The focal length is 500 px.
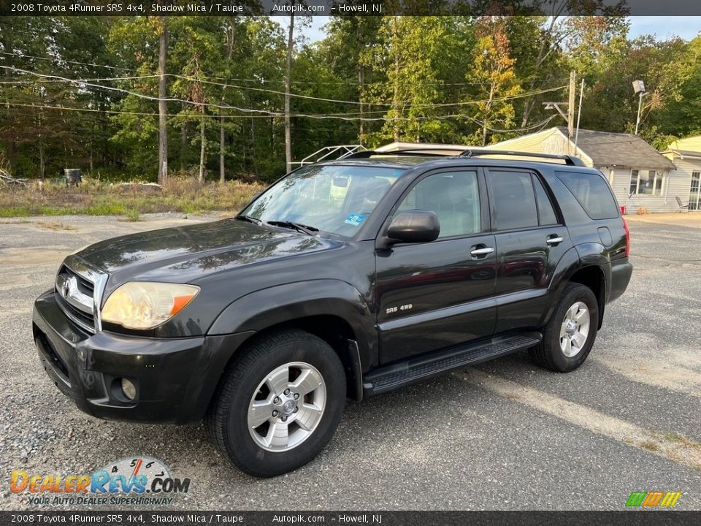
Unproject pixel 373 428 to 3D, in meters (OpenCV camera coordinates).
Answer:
(0.15, 1.11, 3.36)

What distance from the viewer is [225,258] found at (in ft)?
9.19

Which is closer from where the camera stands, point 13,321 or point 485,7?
point 13,321

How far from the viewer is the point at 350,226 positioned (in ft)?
10.8

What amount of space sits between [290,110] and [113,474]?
1709 inches

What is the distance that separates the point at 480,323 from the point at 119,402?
7.90ft

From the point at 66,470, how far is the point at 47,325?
0.82m

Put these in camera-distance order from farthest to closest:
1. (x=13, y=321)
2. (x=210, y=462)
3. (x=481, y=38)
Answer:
(x=481, y=38) > (x=13, y=321) > (x=210, y=462)

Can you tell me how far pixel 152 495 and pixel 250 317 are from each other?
3.55 feet

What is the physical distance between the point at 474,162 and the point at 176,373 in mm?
2594

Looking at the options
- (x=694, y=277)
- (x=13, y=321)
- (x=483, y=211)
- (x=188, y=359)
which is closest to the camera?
(x=188, y=359)

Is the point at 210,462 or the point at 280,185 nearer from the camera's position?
the point at 210,462

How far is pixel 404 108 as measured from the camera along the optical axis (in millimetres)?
38375

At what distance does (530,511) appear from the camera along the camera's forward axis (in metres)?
2.57

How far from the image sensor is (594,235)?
453 centimetres

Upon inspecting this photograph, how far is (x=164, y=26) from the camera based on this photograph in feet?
106

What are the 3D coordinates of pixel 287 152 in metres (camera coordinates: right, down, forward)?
(-4.32, -7.57, 34.38)

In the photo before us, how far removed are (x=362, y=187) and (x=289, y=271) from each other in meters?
1.12

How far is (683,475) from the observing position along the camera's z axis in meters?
2.91

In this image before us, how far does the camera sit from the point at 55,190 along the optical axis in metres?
22.3

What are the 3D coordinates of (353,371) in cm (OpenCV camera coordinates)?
(2, 65, 301)

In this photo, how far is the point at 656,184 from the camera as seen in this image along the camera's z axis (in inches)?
1085

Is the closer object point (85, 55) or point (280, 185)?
point (280, 185)
